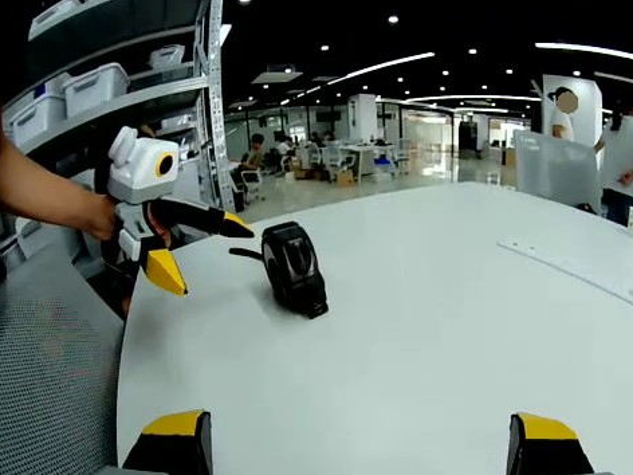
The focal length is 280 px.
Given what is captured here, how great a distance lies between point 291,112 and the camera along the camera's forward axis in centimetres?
559.7

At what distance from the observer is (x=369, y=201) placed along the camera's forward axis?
0.732 m

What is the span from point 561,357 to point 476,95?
598.6 cm

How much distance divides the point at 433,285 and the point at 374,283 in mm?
72

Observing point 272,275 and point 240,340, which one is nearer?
point 240,340

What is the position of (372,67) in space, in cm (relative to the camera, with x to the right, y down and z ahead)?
(90.9, -327.9, 466.3)

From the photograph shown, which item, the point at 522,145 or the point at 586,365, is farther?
the point at 522,145

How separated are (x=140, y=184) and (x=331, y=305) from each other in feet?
0.808

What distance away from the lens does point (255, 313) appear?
30.7 centimetres

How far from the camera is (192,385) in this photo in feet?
0.688

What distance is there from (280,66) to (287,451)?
5.580 m

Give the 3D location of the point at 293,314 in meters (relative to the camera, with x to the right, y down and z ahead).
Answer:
(-0.026, 0.082, 0.297)

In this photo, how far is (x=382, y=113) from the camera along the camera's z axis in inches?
208.79

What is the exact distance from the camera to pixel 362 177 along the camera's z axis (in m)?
5.025

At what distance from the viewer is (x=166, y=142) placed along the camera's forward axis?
0.886ft

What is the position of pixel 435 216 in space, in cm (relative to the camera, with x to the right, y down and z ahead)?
(25.0, -4.9, 56.8)

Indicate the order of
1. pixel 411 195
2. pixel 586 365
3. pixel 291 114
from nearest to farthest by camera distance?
pixel 586 365
pixel 411 195
pixel 291 114

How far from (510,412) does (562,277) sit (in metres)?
0.268

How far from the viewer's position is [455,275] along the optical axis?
33.0 cm

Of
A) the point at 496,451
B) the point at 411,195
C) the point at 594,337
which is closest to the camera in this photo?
the point at 496,451

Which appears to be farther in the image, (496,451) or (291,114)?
(291,114)

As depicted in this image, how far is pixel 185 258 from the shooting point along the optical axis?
1.675ft

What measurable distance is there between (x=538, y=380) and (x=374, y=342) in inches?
5.98
